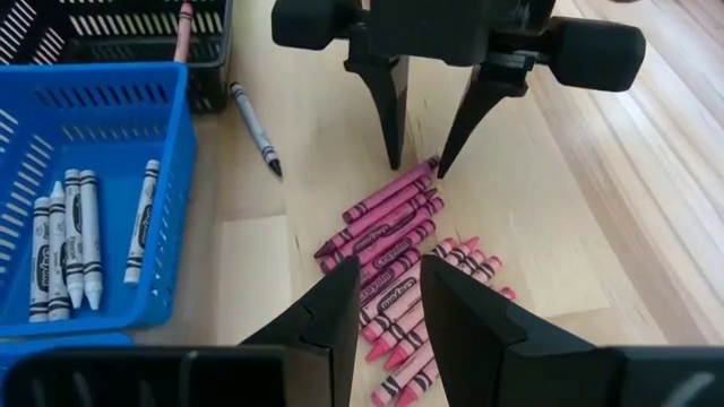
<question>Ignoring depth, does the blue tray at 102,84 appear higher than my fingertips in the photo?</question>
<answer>Yep.</answer>
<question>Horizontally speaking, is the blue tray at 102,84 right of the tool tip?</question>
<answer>nope</answer>
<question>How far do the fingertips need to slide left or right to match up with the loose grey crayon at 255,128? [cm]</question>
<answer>That's 8.4 cm to the left.</answer>
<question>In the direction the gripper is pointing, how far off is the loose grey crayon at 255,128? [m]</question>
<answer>The loose grey crayon at 255,128 is 0.165 m ahead.</answer>
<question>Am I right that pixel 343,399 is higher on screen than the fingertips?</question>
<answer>Nope.</answer>
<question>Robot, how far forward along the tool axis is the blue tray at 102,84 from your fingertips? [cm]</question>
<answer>Roughly 13.3 cm.</answer>
